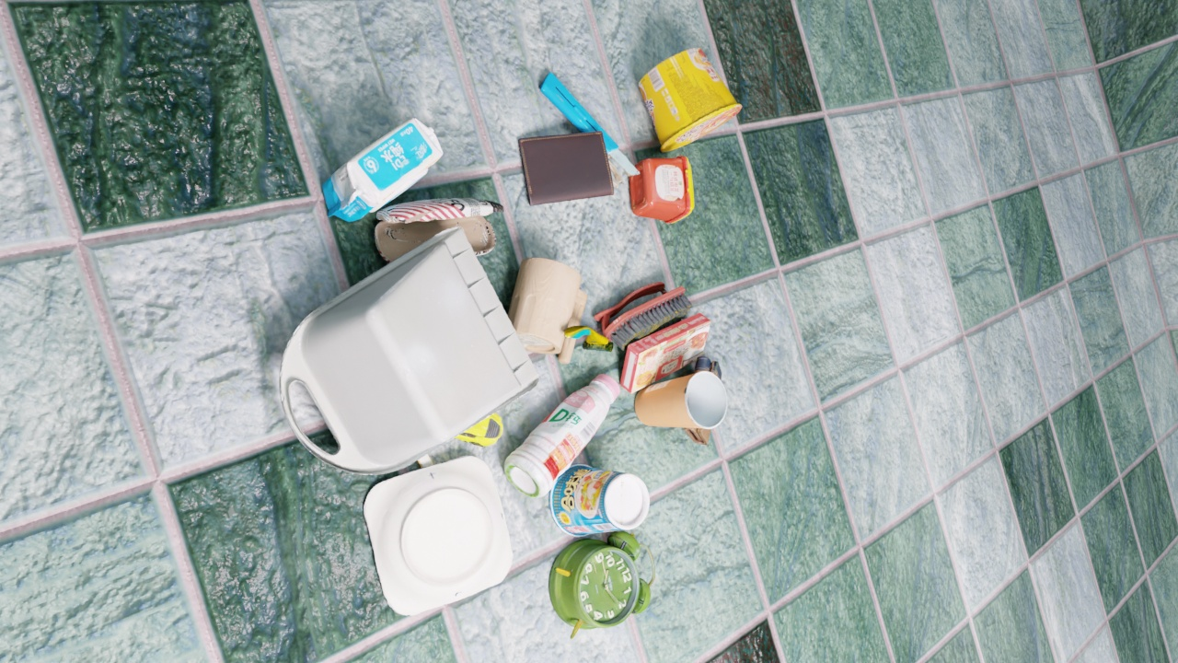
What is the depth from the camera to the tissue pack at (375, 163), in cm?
99.0
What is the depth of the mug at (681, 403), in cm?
118.4
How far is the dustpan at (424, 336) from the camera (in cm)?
96.8
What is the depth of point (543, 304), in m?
1.07
